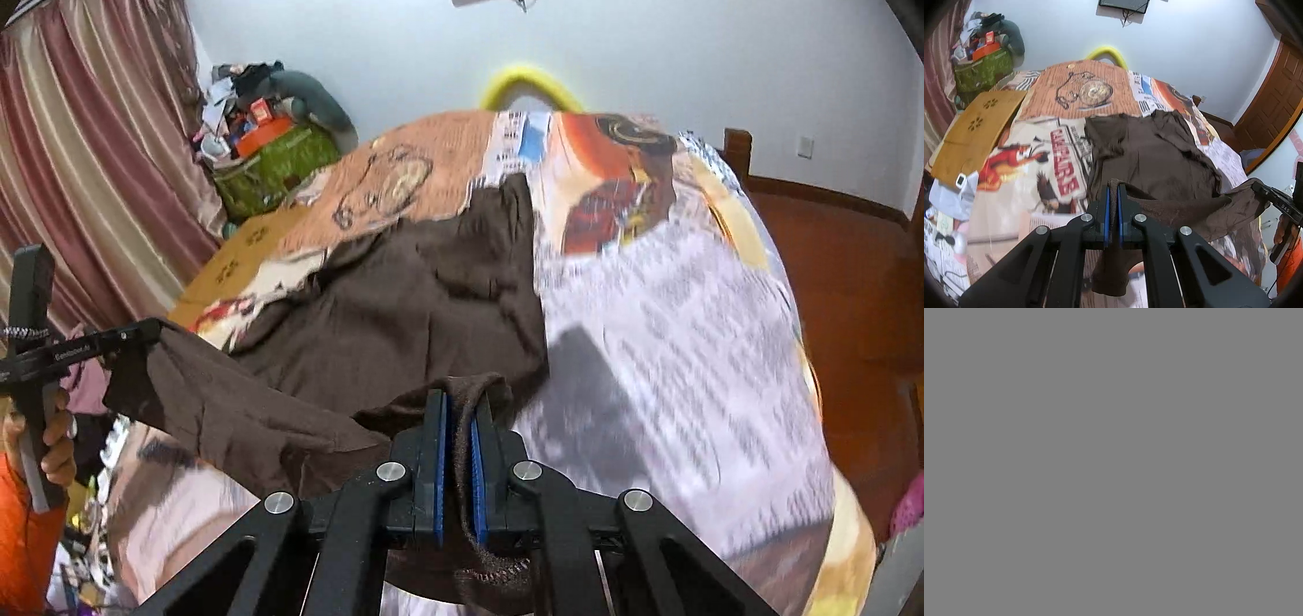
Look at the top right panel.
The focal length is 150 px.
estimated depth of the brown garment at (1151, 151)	311 mm
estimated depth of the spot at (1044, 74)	537 mm
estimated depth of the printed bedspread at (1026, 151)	292 mm
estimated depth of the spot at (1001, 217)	183 mm
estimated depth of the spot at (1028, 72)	705 mm
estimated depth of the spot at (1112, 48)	1105 mm
